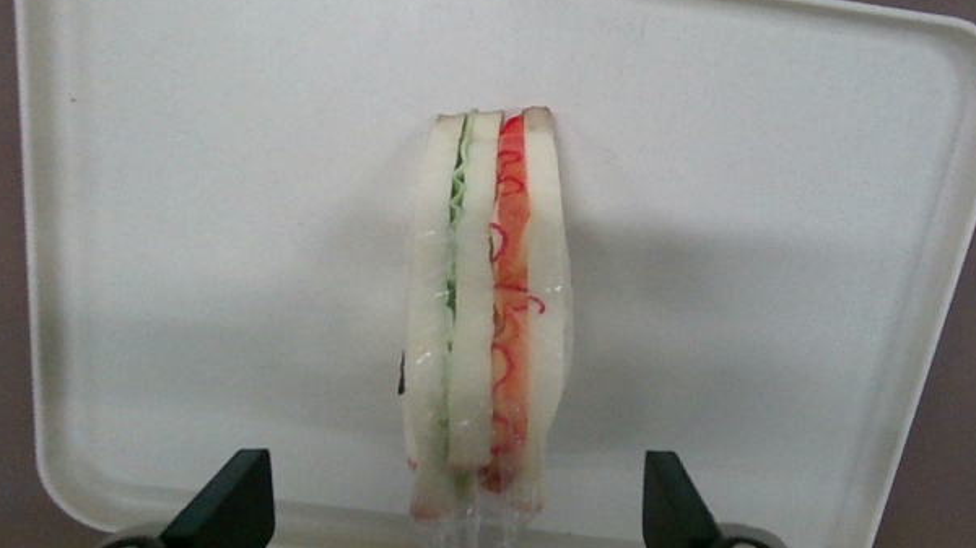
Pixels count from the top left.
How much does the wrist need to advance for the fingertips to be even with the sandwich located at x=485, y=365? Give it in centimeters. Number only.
2.4
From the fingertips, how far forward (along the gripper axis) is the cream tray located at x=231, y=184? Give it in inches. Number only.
4.3
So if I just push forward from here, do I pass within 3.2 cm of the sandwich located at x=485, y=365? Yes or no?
yes
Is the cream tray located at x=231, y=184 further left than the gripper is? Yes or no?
yes
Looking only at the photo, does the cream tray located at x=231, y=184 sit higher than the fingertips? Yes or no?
yes
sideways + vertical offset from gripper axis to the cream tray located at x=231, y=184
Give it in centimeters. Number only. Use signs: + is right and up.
-10.2, 6.5
